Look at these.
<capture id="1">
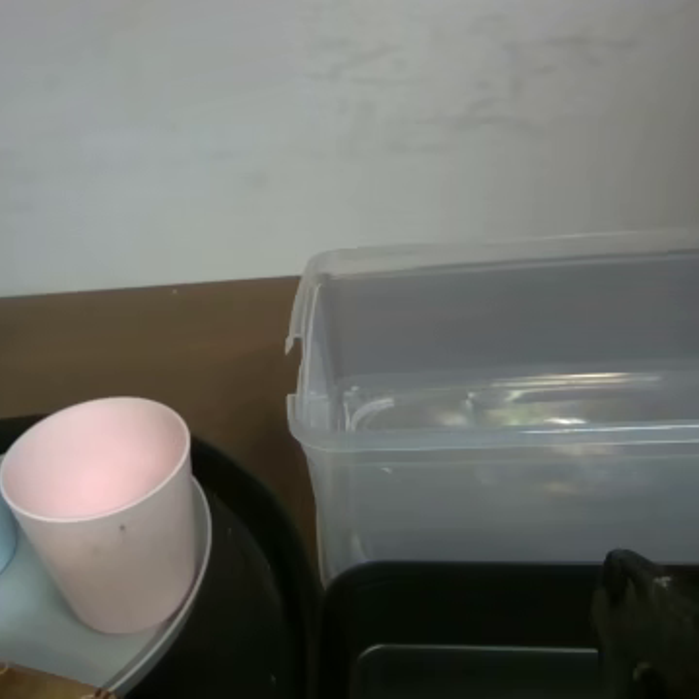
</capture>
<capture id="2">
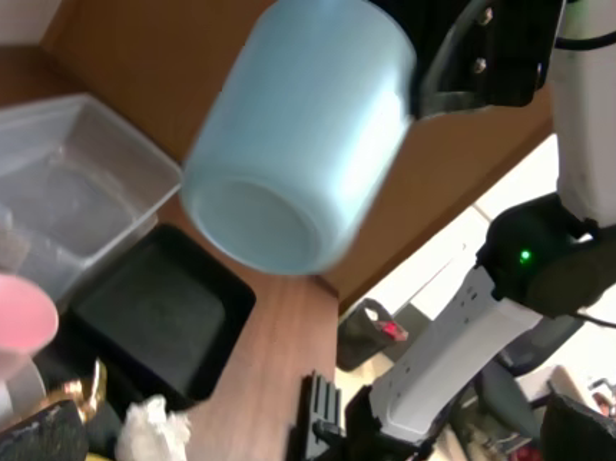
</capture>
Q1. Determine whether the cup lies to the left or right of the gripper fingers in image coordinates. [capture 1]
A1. Left.

